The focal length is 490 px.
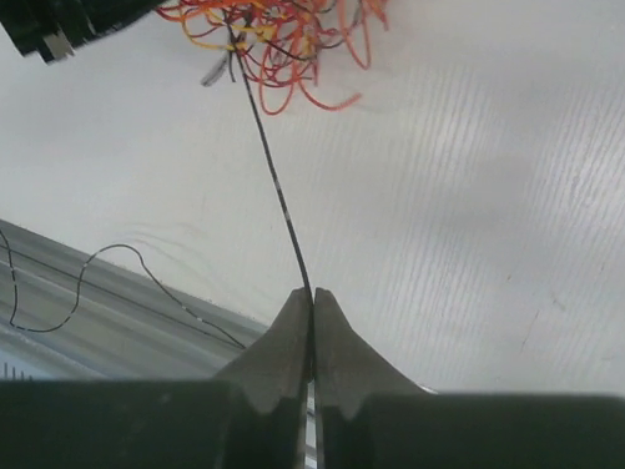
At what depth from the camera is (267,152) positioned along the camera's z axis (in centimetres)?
32.2

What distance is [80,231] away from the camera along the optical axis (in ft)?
1.305

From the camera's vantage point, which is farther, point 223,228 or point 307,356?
point 223,228

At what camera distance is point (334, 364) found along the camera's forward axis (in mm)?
86

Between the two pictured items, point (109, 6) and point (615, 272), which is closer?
point (109, 6)

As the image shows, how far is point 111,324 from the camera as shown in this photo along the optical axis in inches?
15.91

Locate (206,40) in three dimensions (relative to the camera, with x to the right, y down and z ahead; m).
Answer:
(-0.070, -0.128, 0.324)

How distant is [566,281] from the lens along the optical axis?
0.267m

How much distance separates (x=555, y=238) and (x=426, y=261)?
7.2 cm

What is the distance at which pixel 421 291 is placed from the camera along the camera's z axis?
0.299m

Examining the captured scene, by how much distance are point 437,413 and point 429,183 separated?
0.867ft

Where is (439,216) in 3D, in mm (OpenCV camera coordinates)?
(75, -11, 287)

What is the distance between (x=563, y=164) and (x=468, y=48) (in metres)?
0.081

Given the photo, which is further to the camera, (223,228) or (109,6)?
(223,228)

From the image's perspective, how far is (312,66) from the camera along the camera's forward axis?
0.299 m

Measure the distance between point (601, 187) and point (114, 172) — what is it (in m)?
0.327

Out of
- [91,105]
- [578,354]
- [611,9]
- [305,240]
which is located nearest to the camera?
[611,9]

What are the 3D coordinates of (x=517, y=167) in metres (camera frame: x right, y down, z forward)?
(0.112, -0.037, 0.267)

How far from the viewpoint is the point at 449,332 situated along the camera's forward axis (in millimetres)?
297

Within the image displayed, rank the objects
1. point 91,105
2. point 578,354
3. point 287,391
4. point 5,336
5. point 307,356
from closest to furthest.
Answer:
point 287,391, point 307,356, point 578,354, point 91,105, point 5,336

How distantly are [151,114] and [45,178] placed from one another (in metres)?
0.124

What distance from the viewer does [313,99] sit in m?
0.304

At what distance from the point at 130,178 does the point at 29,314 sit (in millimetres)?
182
